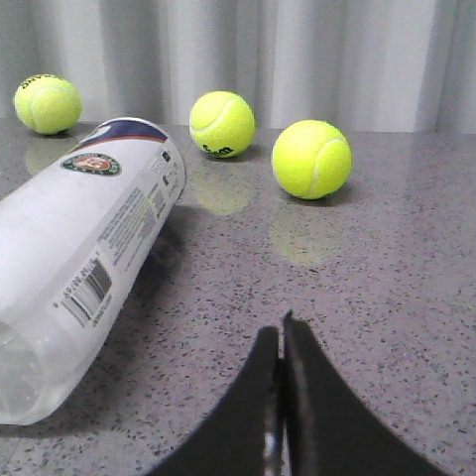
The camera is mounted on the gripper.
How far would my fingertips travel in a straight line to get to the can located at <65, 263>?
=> Roughly 11.6 cm.
